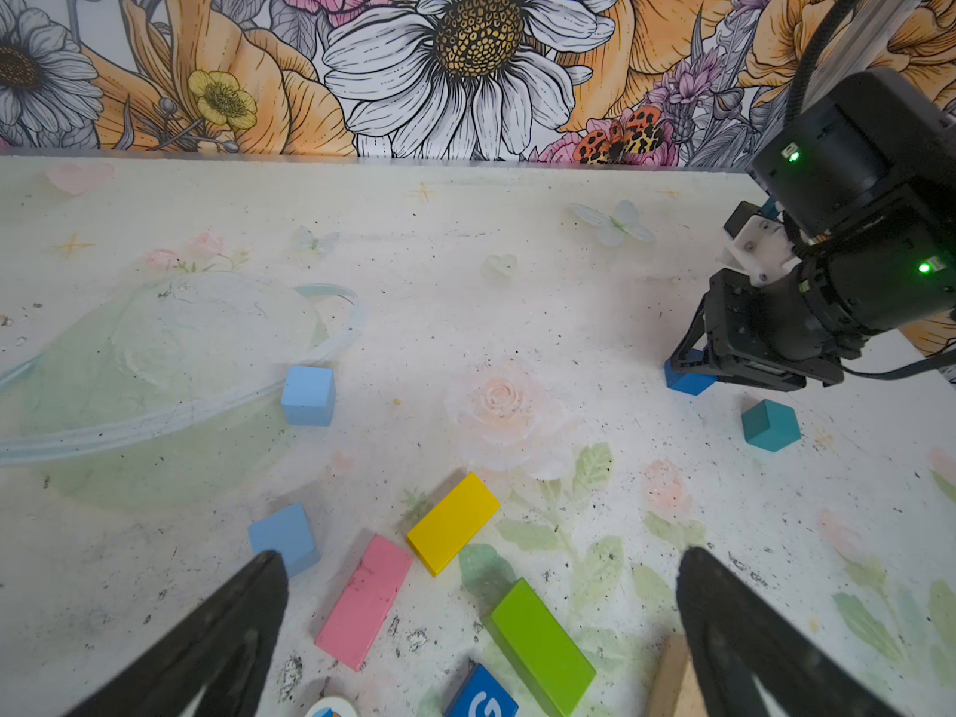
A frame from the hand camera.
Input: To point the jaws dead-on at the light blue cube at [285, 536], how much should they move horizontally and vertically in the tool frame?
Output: 11.3 centimetres left, 10.9 centimetres down.
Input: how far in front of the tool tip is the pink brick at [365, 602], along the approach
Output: About 8.7 centimetres.
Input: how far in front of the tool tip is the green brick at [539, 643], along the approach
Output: About 7.3 centimetres.
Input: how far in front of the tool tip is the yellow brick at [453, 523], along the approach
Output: About 13.0 centimetres.
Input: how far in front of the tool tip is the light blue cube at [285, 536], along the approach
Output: About 10.2 centimetres.
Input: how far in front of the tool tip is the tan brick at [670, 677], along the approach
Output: About 7.1 centimetres.
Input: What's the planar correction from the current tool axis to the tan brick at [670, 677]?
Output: 11.4 centimetres right, 19.0 centimetres down.
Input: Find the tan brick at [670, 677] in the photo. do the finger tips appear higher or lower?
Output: Higher.
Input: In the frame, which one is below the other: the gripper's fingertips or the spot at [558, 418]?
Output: The gripper's fingertips.
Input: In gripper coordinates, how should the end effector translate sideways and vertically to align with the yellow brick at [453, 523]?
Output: 1.9 centimetres left, 13.3 centimetres down.
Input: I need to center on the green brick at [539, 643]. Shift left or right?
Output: Right.
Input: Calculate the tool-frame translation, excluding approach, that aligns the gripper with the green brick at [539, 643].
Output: 3.3 centimetres right, 15.9 centimetres down.
